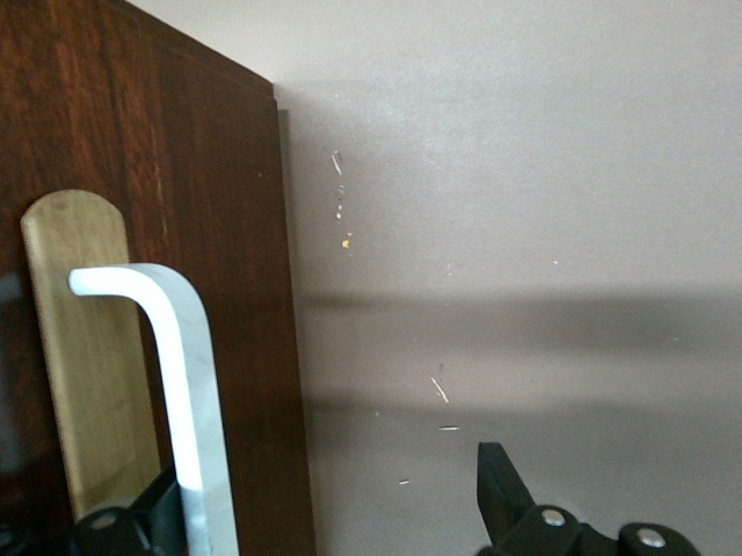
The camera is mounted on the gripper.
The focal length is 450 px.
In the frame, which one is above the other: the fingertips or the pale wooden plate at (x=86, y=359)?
The pale wooden plate at (x=86, y=359)
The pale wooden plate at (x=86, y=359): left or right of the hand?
Left
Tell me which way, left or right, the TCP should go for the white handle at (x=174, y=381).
Left
